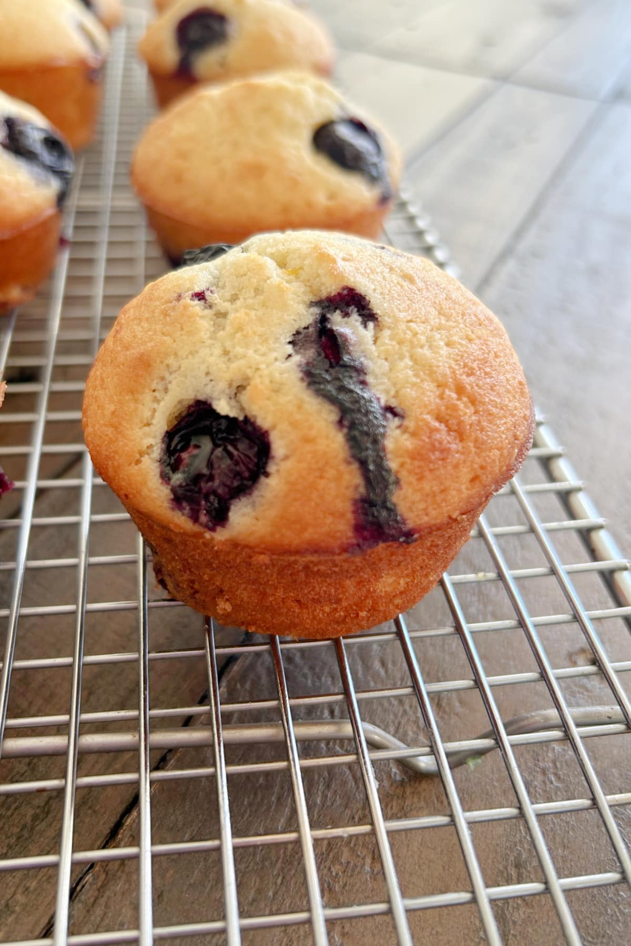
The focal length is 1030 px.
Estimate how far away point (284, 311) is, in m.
0.166
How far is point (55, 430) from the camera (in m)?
0.231
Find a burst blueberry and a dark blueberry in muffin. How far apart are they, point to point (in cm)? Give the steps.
Burst blueberry: at (212, 462), depth ≈ 15.7 cm
Dark blueberry in muffin: at (354, 413), depth ≈ 15.7 cm
Gap in the image plane ≈ 2.3 cm
Depth gap = 15.7 - 15.7 = 0.0 cm
Straight-line distance = √(gap in the image plane² + depth gap²) = √(2.3² + 0.0²) = 2.3 cm
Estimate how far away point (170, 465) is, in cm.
16.1
